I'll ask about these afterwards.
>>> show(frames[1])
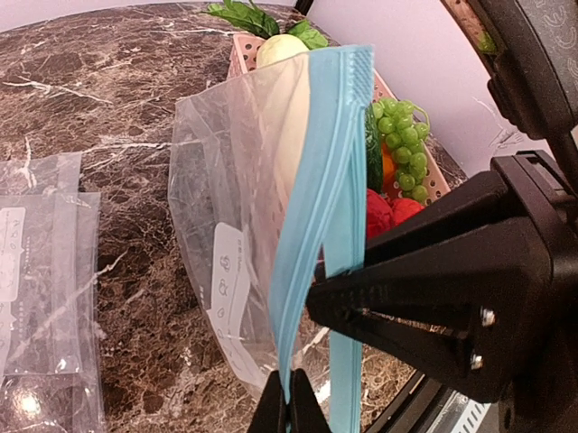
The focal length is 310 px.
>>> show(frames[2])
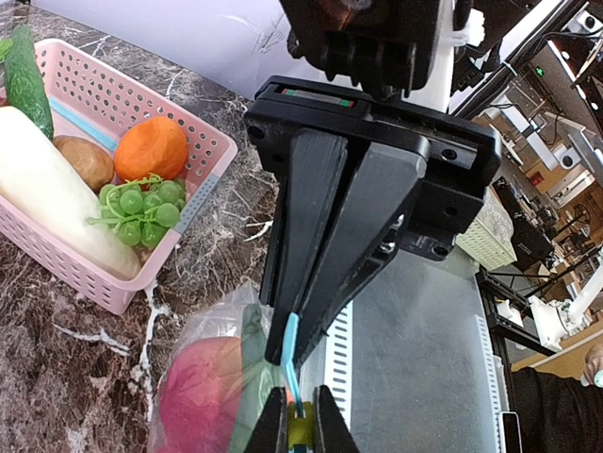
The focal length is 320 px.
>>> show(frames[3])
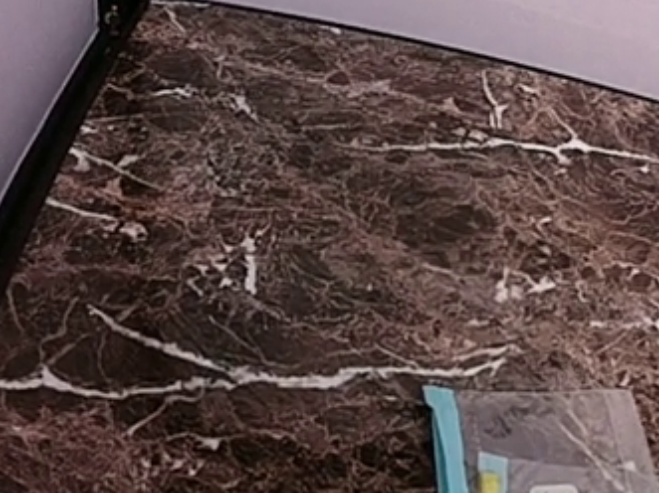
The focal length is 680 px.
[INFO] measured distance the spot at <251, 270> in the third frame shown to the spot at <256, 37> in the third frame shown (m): 0.22
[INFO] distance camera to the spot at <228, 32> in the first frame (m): 0.47
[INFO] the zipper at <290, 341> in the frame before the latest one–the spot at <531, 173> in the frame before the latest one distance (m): 4.85
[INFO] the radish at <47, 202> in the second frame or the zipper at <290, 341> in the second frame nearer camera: zipper
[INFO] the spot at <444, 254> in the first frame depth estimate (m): 0.08
